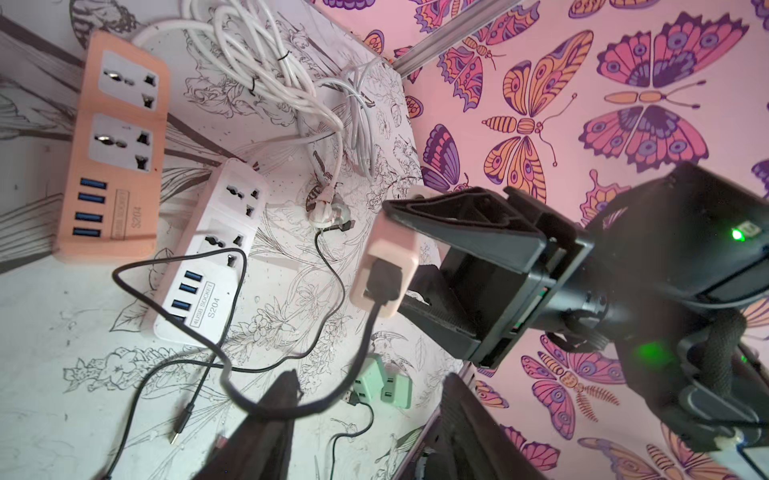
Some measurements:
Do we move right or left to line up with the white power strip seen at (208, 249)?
left
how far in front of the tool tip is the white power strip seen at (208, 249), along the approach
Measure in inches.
about 5.4in
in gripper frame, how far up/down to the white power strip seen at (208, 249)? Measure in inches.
1.0in down
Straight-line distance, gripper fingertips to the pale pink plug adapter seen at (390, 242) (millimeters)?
about 57mm
